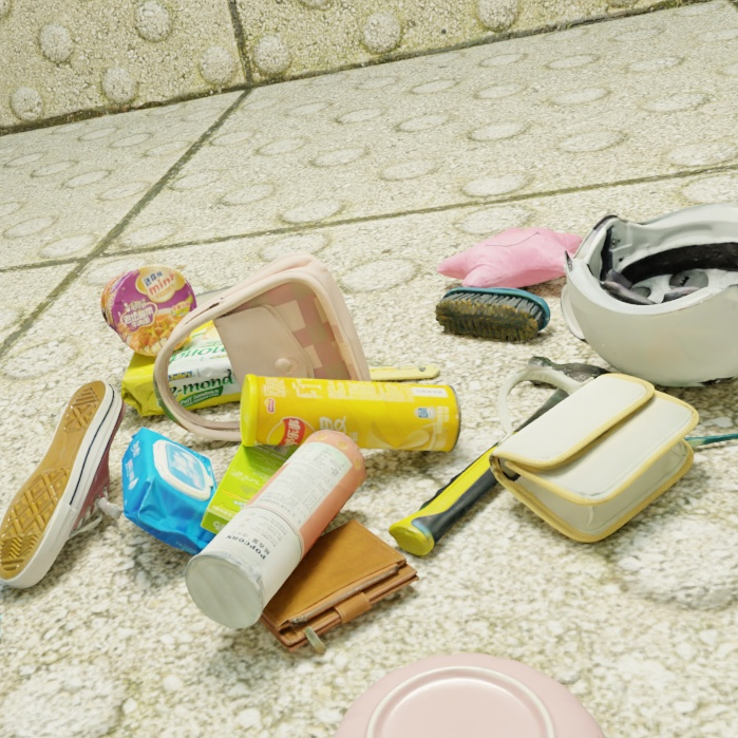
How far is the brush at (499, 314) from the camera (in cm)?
118.9
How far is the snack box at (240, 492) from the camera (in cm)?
94.5
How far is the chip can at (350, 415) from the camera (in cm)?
96.8
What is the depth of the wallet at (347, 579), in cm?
82.5
